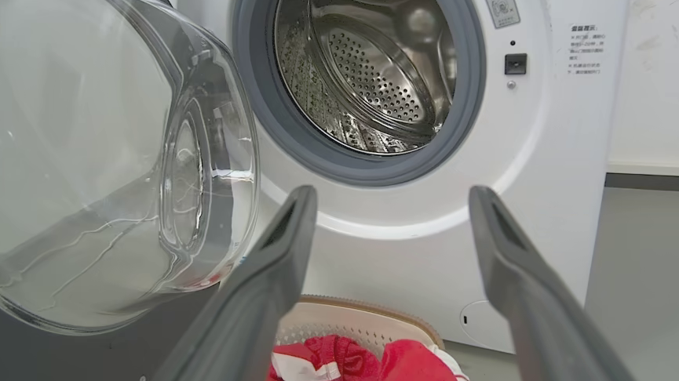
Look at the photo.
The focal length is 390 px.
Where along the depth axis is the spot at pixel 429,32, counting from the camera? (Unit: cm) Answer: 76.9 centimeters
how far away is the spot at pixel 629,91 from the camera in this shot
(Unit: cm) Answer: 81.8 centimeters
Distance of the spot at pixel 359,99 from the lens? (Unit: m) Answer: 0.907 meters
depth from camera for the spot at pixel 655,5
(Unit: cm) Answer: 72.2 centimeters
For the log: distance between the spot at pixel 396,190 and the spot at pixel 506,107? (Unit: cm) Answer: 19.0 centimeters
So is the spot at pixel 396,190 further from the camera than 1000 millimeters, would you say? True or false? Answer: false
